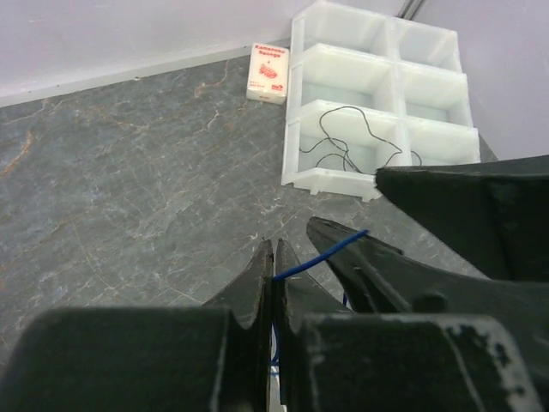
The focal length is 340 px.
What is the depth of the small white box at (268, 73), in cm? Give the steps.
Physical size ≈ 6.9 cm
Edges: (249, 71), (288, 76)
Size in pixels = √((288 − 249)² + (76 − 71)²) = 39 px
Distance from the camera = focal length × physical size / size in pixels = 340 × 6.9 / 39 = 60.2 cm
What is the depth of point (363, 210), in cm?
55.6
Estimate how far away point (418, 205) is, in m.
0.15
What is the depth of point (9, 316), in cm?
40.7
